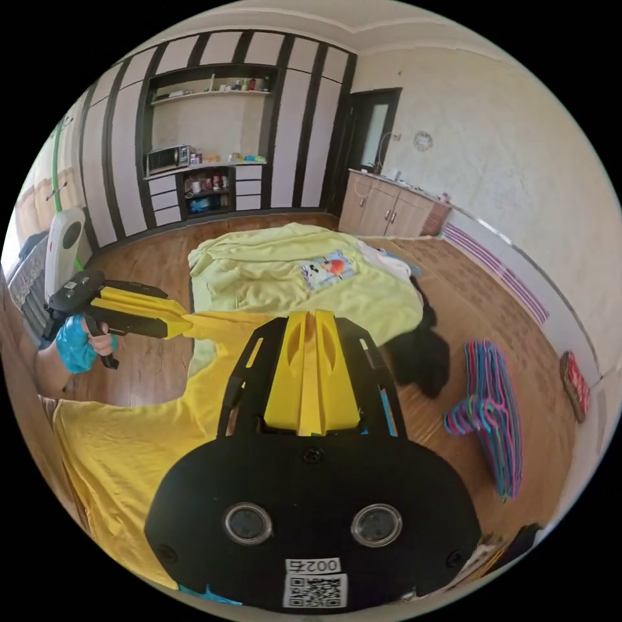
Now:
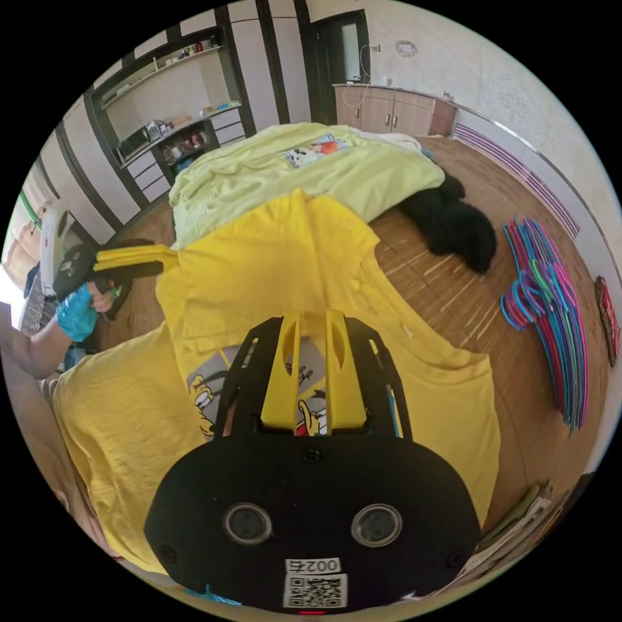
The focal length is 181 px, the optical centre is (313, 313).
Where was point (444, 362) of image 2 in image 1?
hidden
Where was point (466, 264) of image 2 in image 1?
[421, 391]
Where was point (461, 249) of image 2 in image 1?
[420, 379]
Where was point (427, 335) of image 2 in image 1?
hidden
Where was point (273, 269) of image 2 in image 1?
hidden
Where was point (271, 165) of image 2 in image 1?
[289, 279]
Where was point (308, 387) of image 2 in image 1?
hidden
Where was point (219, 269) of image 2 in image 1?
hidden
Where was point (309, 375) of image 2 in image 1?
hidden
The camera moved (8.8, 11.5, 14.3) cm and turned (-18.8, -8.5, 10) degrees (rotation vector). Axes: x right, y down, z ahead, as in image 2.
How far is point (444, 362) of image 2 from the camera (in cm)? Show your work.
In image 1: hidden, so can't triangulate
Depth ≈ 21.2 cm
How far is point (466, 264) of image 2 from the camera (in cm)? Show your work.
In image 1: (421, 391)
Lens distortion: too large to triangulate
Depth ≈ 28.6 cm
